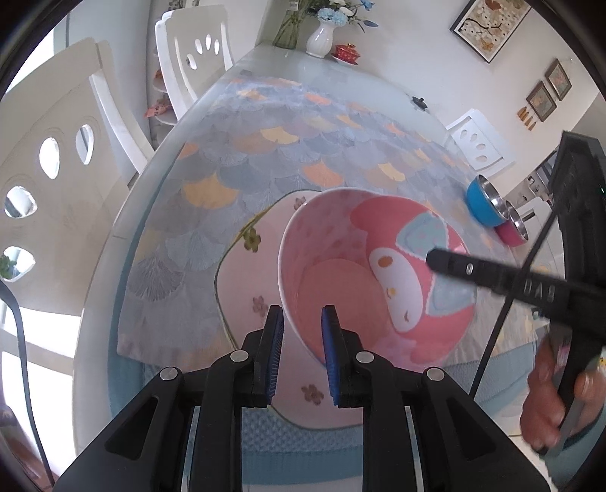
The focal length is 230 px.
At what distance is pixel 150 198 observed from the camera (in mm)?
199

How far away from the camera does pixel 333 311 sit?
0.369ft

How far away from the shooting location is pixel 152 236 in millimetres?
182

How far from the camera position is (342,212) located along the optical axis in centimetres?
16.3

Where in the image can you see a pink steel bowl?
(513,231)

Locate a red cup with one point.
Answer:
[347, 51]

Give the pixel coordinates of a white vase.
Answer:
[319,38]

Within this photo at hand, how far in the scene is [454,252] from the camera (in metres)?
0.137

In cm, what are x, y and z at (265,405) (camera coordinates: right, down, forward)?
(-1.2, 5.2, 6.6)

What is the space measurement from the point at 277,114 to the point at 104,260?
322 millimetres

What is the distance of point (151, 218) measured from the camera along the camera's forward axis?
0.619 ft

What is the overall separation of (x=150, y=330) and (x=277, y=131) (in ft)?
0.969

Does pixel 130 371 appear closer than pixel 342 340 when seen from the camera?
No

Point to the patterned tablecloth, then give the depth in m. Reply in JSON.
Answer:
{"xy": [283, 151], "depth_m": 0.285}

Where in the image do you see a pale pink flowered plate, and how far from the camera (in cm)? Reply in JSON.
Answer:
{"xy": [246, 272], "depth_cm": 15.3}

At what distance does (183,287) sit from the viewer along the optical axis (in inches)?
6.80

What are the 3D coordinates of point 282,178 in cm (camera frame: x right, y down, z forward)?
(-2.1, -8.6, 26.0)

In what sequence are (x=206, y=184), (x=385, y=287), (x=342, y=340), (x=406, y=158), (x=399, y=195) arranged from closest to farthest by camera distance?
1. (x=342, y=340)
2. (x=385, y=287)
3. (x=206, y=184)
4. (x=399, y=195)
5. (x=406, y=158)

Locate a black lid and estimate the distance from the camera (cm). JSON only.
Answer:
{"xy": [419, 101], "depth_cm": 71.8}

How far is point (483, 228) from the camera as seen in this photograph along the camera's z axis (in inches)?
15.47

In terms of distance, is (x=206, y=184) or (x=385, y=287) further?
(x=206, y=184)

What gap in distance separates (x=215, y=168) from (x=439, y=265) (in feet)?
0.787

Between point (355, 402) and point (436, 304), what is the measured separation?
0.124 meters
